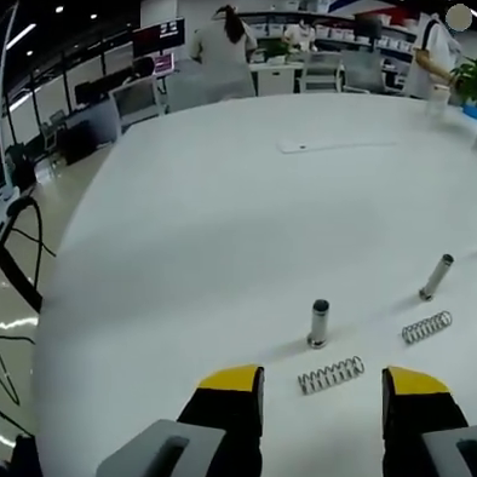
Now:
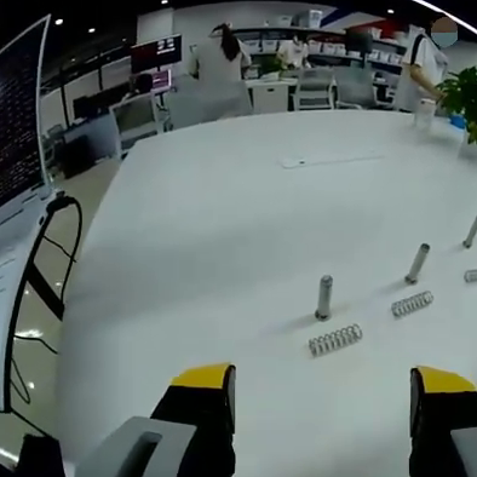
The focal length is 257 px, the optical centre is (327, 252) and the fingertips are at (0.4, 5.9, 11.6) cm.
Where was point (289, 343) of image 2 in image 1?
[278, 372]
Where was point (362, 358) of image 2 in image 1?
[363, 398]
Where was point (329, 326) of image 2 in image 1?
[325, 356]
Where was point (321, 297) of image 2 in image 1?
[314, 322]
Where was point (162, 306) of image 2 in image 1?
[138, 318]
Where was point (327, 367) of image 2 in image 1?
[320, 407]
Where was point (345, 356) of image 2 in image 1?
[343, 393]
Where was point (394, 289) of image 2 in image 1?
[405, 307]
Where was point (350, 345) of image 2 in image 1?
[349, 381]
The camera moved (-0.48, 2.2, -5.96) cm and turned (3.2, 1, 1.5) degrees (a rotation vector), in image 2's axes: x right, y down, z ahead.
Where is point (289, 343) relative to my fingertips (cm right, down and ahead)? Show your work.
In image 1: (278, 372)
Lens distortion: too large to triangulate
Depth ~ 24.4 cm
Right of the camera ~ -3.8 cm
Down from the camera ~ 9.1 cm
From the fingertips = (right, down, depth) - fingertips = (-3.8, 9.1, 24.4) - (0.4, 5.9, 11.6) = (-4.2, 3.2, 12.8) cm
Would the fingertips close on that exact spot? no
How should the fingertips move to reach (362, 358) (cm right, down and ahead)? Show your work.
In image 1: (363, 398)
Lens distortion: too large to triangulate
Depth ~ 23.7 cm
Right of the camera ~ 3.4 cm
Down from the camera ~ 10.5 cm
From the fingertips = (right, down, depth) - fingertips = (3.4, 10.5, 23.7) - (0.4, 5.9, 11.6) = (3.0, 4.6, 12.1) cm
Would the fingertips close on that exact spot? no
